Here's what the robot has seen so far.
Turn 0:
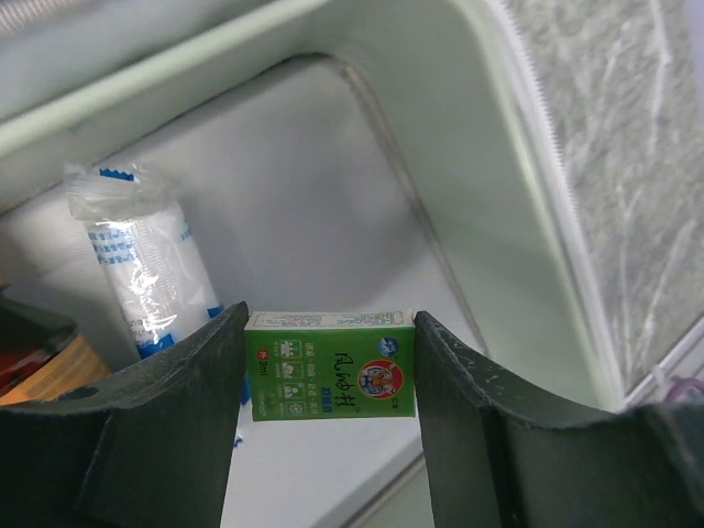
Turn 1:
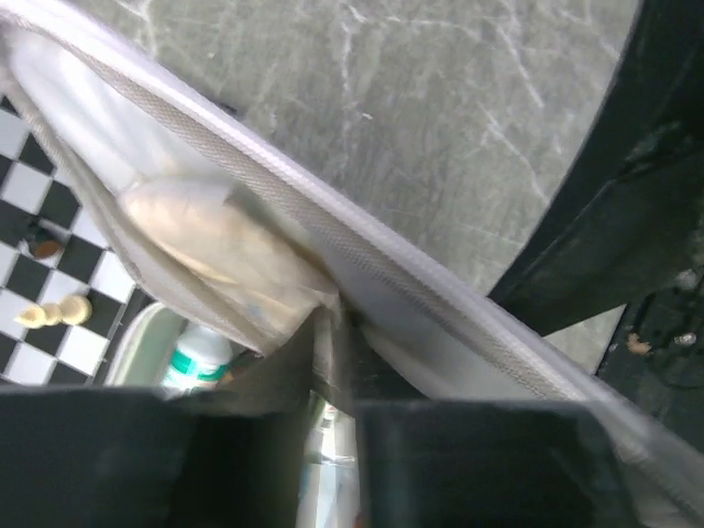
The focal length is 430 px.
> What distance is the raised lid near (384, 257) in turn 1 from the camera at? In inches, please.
3.8
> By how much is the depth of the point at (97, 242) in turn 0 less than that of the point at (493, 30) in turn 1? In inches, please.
9.9
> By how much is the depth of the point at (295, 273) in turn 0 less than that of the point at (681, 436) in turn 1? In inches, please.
7.3
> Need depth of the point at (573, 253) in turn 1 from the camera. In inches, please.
4.0
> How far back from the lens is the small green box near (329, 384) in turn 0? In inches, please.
5.4
